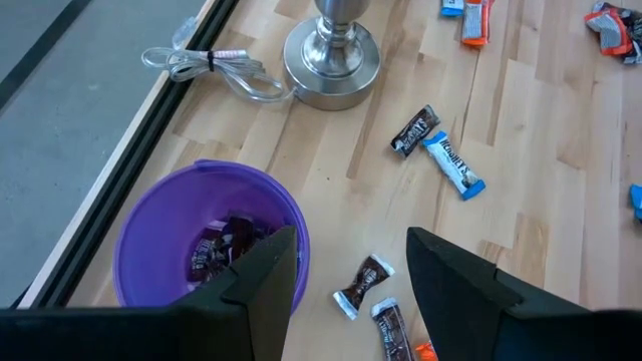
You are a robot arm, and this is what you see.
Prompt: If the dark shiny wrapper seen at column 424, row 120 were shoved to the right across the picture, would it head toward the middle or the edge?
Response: The edge

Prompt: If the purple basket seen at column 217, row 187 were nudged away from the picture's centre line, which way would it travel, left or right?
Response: Left

